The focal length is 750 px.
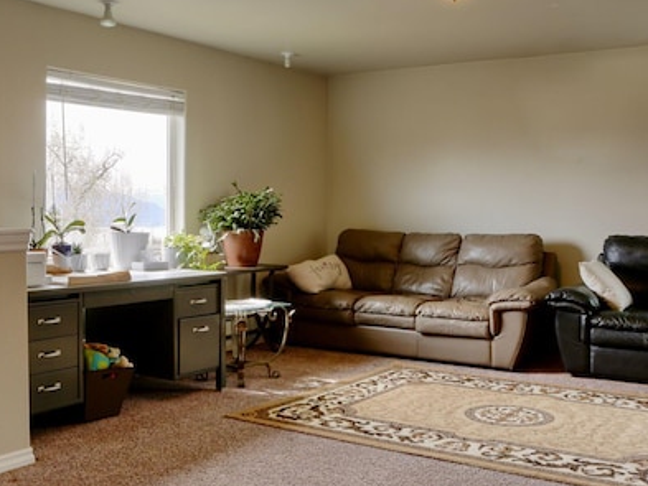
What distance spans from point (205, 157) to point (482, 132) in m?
2.40

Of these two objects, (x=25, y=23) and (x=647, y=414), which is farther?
(x=25, y=23)

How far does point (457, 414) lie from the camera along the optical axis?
4.20m

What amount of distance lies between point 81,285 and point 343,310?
2.45 metres

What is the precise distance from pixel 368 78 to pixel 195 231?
7.80ft

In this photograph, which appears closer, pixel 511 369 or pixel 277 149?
pixel 511 369

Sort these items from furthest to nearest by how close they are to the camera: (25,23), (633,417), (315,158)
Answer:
1. (315,158)
2. (25,23)
3. (633,417)

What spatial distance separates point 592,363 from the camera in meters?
5.01

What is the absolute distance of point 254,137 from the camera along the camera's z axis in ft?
21.5

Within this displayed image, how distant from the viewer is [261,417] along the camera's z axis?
420 cm

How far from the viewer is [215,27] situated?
5388mm

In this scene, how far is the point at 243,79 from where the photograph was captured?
21.1 feet

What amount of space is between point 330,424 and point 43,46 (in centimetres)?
297

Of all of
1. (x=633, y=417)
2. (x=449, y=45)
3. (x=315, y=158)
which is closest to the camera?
(x=633, y=417)

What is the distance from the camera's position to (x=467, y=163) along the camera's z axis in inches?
261

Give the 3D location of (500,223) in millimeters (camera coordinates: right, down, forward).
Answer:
(1549, -173, 6475)

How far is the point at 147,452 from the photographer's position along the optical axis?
368 centimetres

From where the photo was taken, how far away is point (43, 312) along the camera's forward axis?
156 inches

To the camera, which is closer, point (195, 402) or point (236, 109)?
point (195, 402)

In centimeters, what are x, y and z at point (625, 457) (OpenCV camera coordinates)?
(141, 101, 341)

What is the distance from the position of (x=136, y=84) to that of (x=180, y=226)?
1100 millimetres

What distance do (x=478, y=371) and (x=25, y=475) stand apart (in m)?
3.13

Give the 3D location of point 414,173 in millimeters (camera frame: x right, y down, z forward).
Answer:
(850, -648, 6968)
